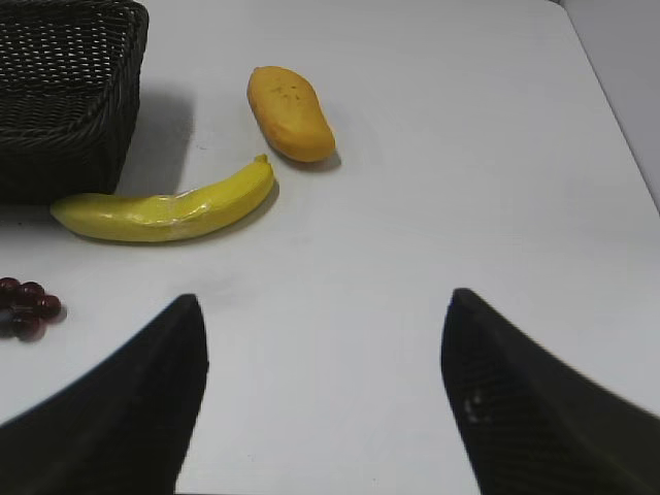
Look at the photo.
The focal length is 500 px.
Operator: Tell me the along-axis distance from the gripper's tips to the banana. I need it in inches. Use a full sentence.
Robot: The banana lies ahead of the gripper tips, along the gripper axis, by 10.4 inches.
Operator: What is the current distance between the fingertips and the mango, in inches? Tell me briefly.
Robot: Distance from the fingertips to the mango: 13.6 inches.
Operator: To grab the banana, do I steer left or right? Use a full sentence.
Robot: Relative to my fingers, the banana is on my left.
